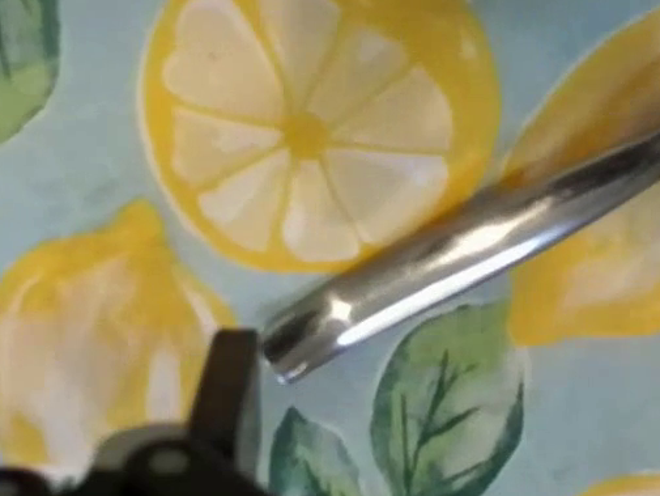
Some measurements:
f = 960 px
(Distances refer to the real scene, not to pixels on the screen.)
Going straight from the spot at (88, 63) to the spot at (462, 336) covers ten centimetres.
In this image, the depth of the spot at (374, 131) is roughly twenty-one centimetres.
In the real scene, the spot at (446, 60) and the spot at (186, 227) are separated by seven centimetres, point to point.
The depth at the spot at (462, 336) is twenty-two centimetres.
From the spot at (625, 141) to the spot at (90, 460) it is fifteen centimetres.
